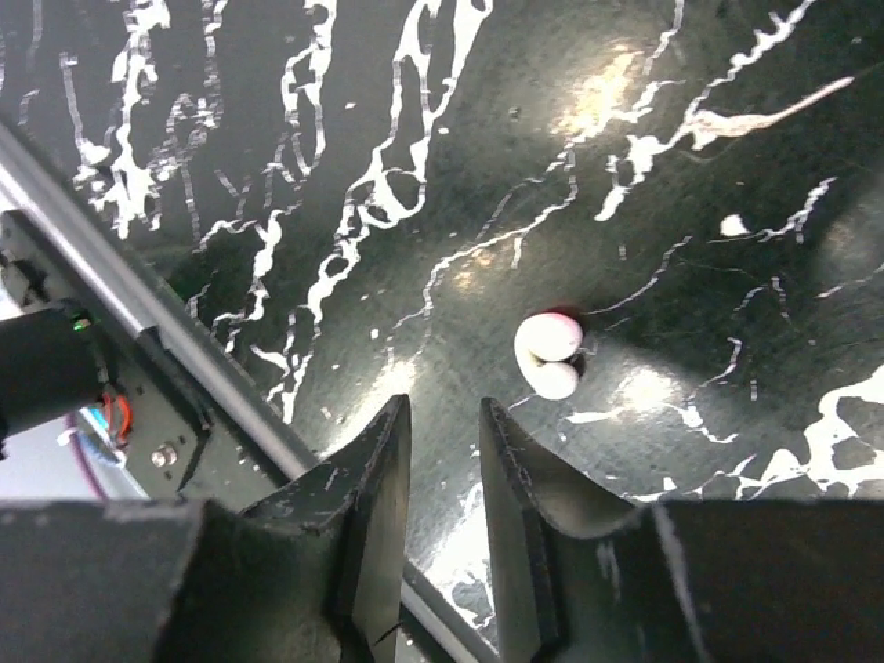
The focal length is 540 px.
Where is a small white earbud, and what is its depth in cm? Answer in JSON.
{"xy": [547, 339], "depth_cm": 17.3}
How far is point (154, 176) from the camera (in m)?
0.262
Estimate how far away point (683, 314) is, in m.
0.156
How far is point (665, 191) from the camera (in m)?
0.148
